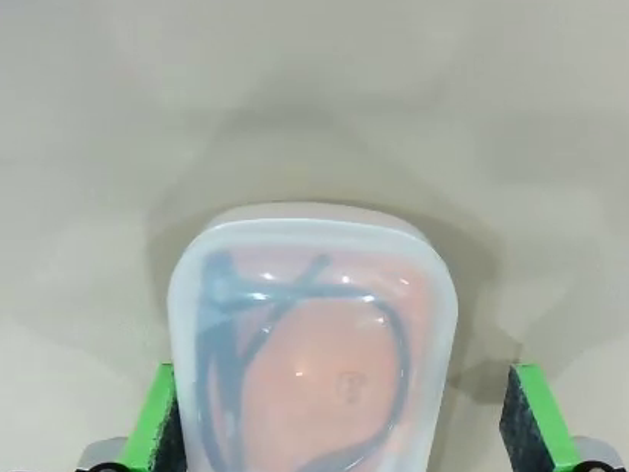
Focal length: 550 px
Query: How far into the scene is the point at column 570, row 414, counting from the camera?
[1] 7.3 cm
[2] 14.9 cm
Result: 2
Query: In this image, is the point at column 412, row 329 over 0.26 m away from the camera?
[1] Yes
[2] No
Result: 2
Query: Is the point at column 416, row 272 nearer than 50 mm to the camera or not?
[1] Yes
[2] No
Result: 2
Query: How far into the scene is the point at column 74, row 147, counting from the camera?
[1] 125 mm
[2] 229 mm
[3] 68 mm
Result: 1
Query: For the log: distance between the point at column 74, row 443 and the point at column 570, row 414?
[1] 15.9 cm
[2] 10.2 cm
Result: 1
